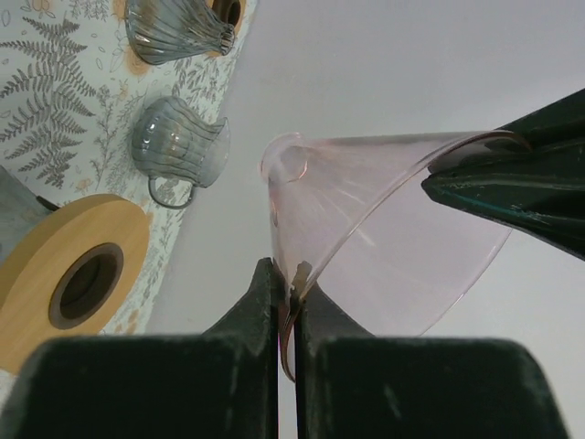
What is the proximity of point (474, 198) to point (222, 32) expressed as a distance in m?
0.32

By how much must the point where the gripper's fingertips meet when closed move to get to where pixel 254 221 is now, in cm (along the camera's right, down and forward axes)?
(-6.5, -1.6, 50.8)

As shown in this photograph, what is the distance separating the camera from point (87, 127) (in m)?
0.36

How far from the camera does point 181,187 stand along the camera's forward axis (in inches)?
24.18

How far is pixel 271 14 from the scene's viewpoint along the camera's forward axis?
581 millimetres

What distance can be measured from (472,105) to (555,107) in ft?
1.58

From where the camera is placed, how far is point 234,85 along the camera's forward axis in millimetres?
615

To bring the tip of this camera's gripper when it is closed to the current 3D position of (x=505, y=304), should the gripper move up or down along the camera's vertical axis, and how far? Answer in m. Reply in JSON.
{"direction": "down", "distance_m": 0.118}

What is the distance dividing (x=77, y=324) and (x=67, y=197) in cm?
19.4

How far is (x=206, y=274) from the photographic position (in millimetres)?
700

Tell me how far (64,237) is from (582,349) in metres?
0.73

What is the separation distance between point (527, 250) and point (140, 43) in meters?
0.60

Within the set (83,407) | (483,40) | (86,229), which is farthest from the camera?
(483,40)

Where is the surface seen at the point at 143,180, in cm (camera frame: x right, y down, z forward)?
(-20.6, -5.6, 49.6)

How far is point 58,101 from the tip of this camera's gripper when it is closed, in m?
0.29

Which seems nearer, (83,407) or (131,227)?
(83,407)

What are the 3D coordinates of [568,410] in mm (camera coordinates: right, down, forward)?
(461, 315, 591)

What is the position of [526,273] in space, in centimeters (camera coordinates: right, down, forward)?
(37.3, 8.4, 56.1)

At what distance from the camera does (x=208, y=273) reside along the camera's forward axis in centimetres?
69.9

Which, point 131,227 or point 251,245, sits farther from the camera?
point 251,245

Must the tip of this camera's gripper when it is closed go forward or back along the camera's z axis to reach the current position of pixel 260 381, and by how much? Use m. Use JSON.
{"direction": "back", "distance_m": 0.104}

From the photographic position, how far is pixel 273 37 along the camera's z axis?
1.926 feet

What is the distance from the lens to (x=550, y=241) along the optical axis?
0.14 meters

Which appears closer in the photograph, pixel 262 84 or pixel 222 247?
pixel 262 84

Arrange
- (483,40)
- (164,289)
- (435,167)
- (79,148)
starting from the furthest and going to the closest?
(164,289), (483,40), (79,148), (435,167)

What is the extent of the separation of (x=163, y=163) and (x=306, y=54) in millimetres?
310

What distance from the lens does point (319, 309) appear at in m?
0.09
